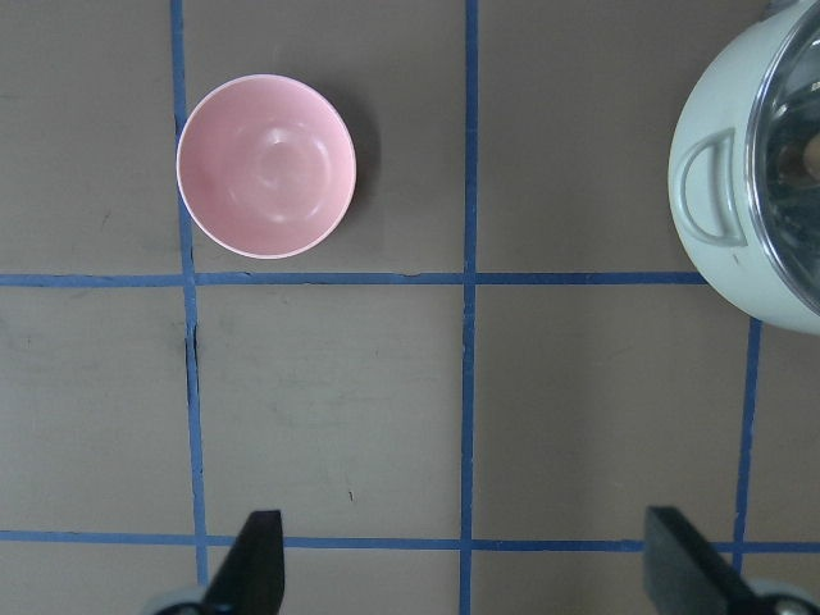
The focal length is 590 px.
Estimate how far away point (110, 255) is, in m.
0.507
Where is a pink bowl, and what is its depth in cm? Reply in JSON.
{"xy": [265, 159], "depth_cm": 48.3}
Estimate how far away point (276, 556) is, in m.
0.140
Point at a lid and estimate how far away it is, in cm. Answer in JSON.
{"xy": [784, 124], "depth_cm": 42.6}
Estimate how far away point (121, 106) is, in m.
0.491
